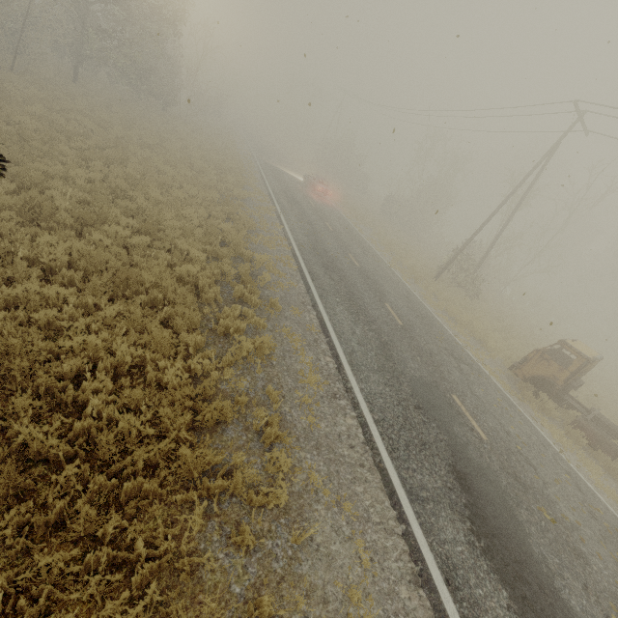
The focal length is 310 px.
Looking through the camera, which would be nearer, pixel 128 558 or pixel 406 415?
pixel 128 558

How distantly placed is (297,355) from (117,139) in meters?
15.8

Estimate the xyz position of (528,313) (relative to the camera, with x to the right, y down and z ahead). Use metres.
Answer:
(19.33, 0.38, 27.19)

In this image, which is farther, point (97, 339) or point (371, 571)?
point (97, 339)

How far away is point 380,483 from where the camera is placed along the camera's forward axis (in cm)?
590

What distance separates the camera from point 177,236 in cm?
1023

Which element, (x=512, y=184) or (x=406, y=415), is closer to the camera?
(x=406, y=415)

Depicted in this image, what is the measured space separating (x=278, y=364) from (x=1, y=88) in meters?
18.0

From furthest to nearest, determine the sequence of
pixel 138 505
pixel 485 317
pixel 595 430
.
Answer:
pixel 485 317, pixel 595 430, pixel 138 505

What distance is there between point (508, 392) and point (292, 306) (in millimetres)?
9202

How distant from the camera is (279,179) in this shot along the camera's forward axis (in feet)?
90.1

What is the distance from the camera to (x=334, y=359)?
858 centimetres

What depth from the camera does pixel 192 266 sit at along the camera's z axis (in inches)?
333

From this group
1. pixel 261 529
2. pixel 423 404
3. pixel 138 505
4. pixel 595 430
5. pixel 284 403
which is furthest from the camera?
pixel 595 430

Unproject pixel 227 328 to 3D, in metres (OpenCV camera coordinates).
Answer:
(-1.99, 0.48, 7.55)

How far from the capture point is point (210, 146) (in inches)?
1022

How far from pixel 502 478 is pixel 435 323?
7.97 metres

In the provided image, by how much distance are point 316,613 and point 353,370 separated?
16.7 ft

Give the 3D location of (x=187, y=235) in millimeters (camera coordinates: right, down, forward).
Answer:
(-4198, -2559, 10703)

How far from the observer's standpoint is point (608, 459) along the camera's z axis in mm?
10500

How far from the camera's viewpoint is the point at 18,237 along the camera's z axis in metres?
6.80

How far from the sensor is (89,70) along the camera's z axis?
88.0 feet
